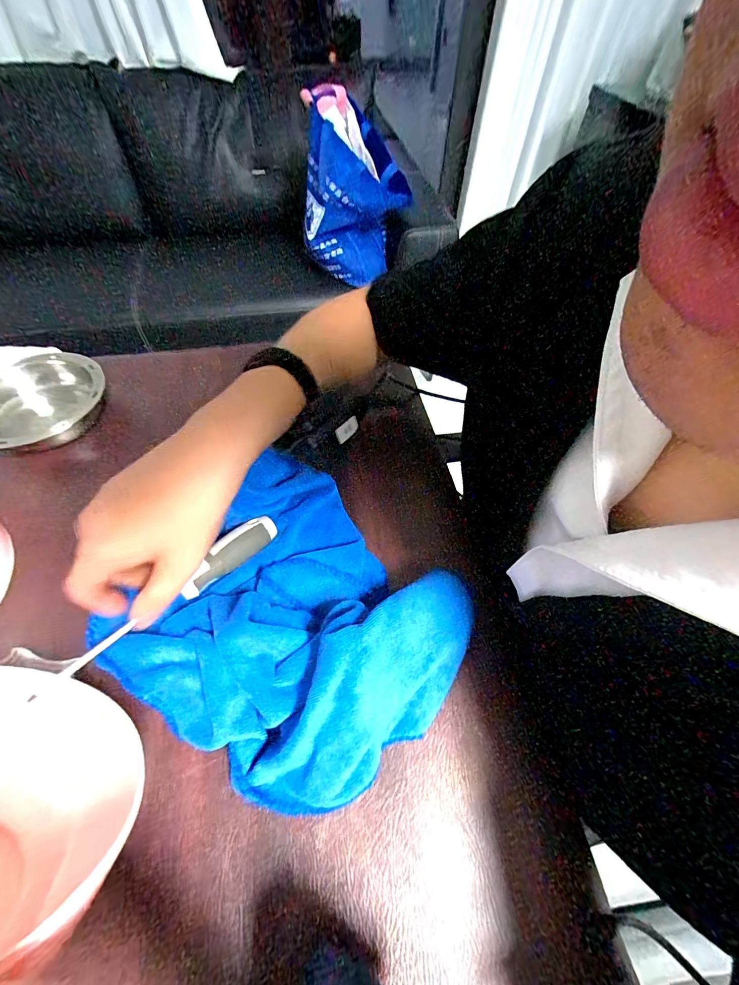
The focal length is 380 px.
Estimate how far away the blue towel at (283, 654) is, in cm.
27.8
